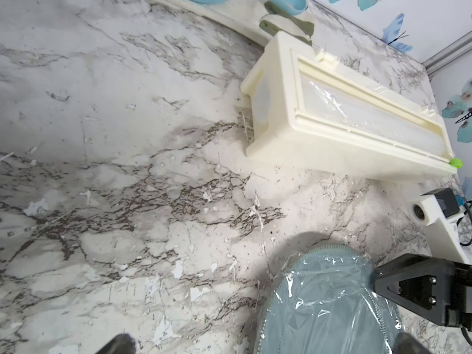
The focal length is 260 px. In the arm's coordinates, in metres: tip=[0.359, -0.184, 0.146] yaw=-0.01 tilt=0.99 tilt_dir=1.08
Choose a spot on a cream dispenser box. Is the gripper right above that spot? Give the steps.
Cream dispenser box: at (346, 118)
Going straight down, the gripper lands at: (158, 323)
Gap right in the picture ~ 0.140 m
Gap up in the picture ~ 0.176 m
Picture right, in the arm's axes = (cos(yaw), sin(yaw)) = (cos(-0.01), sin(-0.01)) = (1.000, -0.010)
Picture up, in the arm's axes = (-sin(yaw), cos(yaw)) = (0.010, 1.000)
Move = gap right * picture right + gap up * picture up = 0.140 * (1.000, -0.010) + 0.176 * (0.010, 1.000) = (0.142, 0.175) m
Goal = tip + move = (0.359, -0.184) + (0.142, 0.175) = (0.501, -0.009) m
Distance to move = sqrt(0.142**2 + 0.175**2) = 0.225 m
Lined up (within 0.02 m)? 0.225 >= 0.02, so no
